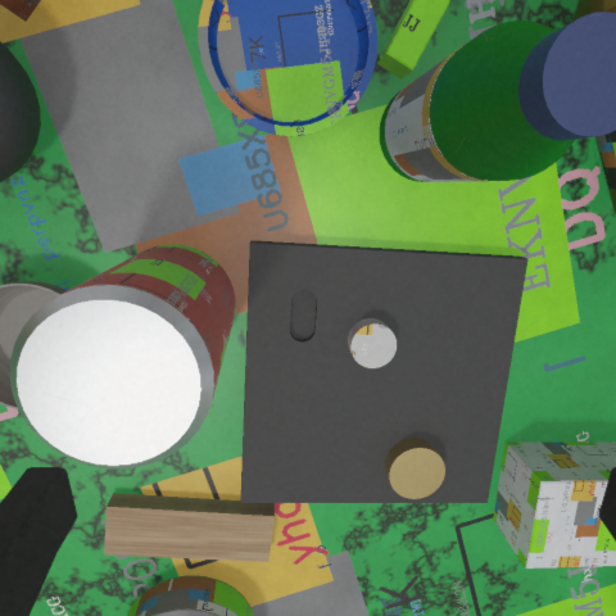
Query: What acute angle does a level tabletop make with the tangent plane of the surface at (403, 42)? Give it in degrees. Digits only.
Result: 0
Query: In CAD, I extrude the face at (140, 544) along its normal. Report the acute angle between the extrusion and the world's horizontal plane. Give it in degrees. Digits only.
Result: 90
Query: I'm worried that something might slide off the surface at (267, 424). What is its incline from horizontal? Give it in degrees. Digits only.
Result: 0
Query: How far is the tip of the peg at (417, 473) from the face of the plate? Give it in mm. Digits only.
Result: 12
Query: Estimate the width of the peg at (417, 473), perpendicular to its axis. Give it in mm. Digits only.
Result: 34
